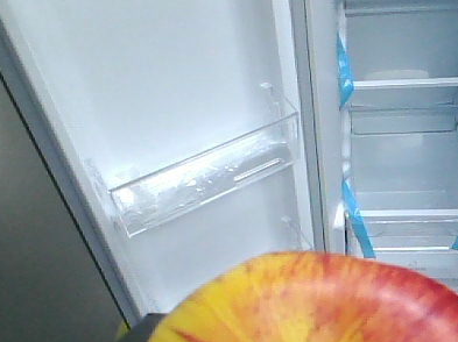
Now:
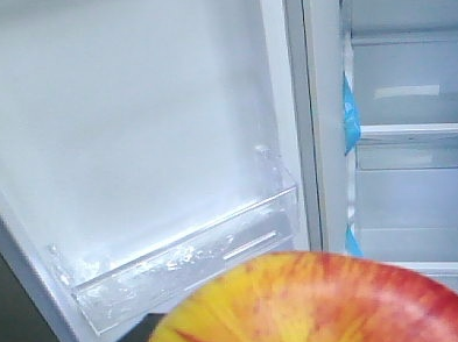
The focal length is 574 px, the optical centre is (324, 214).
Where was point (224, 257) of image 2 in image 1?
[234, 178]
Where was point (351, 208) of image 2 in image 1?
[346, 163]
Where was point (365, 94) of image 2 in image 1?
[357, 59]
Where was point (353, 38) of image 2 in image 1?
[347, 8]
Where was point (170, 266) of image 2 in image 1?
[188, 181]
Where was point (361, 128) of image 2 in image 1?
[354, 83]
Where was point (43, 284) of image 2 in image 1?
[82, 190]
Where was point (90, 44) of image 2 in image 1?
out of view
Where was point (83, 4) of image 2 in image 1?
out of view
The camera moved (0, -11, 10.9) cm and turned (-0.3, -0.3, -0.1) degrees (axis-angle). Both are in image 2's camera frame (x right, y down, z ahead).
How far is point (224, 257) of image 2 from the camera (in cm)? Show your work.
Same point in image 1: (234, 178)
Lens distortion: small
With the camera's turn undone = (234, 178) rotated by (0.3, 0.3, 0.1) degrees = (237, 175)
Shift in y = 175 - 257 = -82 px
Pixels from centre = 175 - 214 = -39 px
Depth = (focal length * move down - pixels from centre * move ahead) / shift = (574 * (-11) - (-39) * 10.9) / (-82) = (-6314 - (-425.1)) / (-82) = -5888.9 / (-82) = 71.8 cm
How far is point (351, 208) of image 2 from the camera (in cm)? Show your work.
Same point in image 1: (346, 163)
Lens distortion: small
With the camera's turn undone = (346, 163) rotated by (0.3, 0.3, 0.1) degrees = (349, 160)
Shift in y = 160 - 208 = -48 px
Pixels from centre = 160 - 214 = -54 px
Depth = (focal length * move down - pixels from centre * move ahead) / shift = (574 * (-11) - (-54) * 10.9) / (-48) = (-6314 - (-588.6)) / (-48) = -5725.4 / (-48) = 119.3 cm
